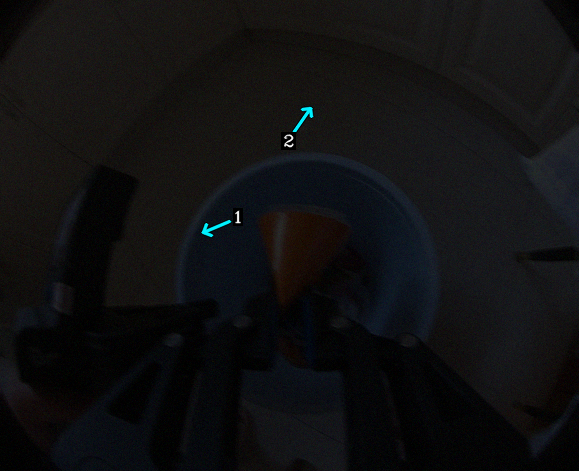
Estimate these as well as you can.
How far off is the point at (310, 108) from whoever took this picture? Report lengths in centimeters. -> 58
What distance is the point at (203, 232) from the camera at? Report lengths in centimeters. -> 23
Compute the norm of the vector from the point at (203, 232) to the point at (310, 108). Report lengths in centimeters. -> 51
